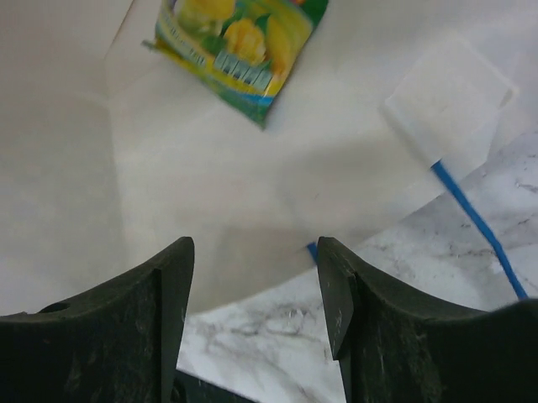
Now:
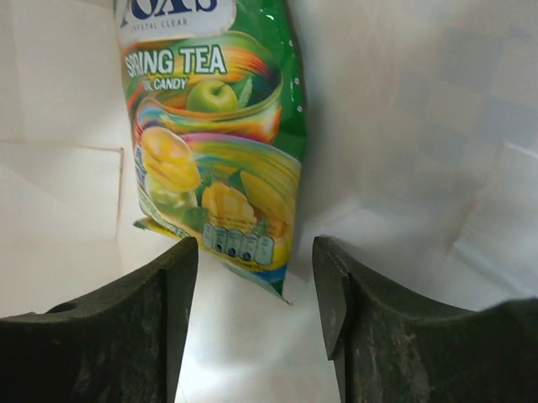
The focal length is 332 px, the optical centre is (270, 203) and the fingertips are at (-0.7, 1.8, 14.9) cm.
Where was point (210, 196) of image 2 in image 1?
[234, 30]
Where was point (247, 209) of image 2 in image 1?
[260, 48]
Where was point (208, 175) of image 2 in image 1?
[241, 11]
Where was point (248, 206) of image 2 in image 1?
[262, 46]
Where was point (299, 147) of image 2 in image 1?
[315, 15]
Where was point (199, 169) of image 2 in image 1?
[236, 3]
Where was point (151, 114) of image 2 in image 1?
out of view
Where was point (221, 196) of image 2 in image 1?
[244, 32]
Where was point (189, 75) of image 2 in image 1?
out of view
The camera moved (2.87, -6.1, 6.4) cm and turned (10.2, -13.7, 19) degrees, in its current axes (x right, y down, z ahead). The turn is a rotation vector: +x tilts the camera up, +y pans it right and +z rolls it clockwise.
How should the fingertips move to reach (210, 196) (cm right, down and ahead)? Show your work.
Match in image 1: (234, 30)
Lens distortion: small
With the camera's turn undone = (234, 30) rotated by (-10.2, 13.7, -19) degrees = (271, 107)
Parallax in y = 107 − 196 = -89 px
Pixels from centre = 107 − 203 = -96 px
Depth = (focal length × move down − pixels from centre × move ahead) ÷ parallax = (332 × (-6.1) − (-96) × 6.4) ÷ (-89) = (-2025.2 − (-614.4)) ÷ (-89) = -1410.8 ÷ (-89) = 15.9 cm
Right of the camera = (x − centre x) × depth ÷ focal length = (210 − 270) × 15.9 ÷ 332 = -2.9 cm
Down from the camera = (y − centre y) × depth ÷ focal length = (196 − 203) × 15.9 ÷ 332 = -0.3 cm
Offset = (right, down, depth) − fingertips = (-2.9, -0.3, 15.9) − (-0.7, 1.8, 14.9) = (-2.2, -2.1, 1.0) cm
If I closed now, would that point be between the fingertips? no
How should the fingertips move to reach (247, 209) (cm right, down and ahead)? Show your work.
Match in image 1: (260, 48)
Lens distortion: small
With the camera's turn undone = (260, 48) rotated by (-10.2, 13.7, -19) degrees = (299, 112)
Parallax in y = 112 − 209 = -97 px
Pixels from centre = 112 − 203 = -91 px
Depth = (focal length × move down − pixels from centre × move ahead) ÷ parallax = (332 × (-6.1) − (-91) × 6.4) ÷ (-97) = (-2025.2 − (-582.4)) ÷ (-97) = -1442.8 ÷ (-97) = 14.9 cm
Right of the camera = (x − centre x) × depth ÷ focal length = (247 − 270) × 14.9 ÷ 332 = -1.0 cm
Down from the camera = (y − centre y) × depth ÷ focal length = (209 − 203) × 14.9 ÷ 332 = 0.3 cm
Offset = (right, down, depth) − fingertips = (-1.0, 0.3, 14.9) − (-0.7, 1.8, 14.9) = (-0.3, -1.5, 0.0) cm
If I closed now, would that point be between the fingertips? maybe
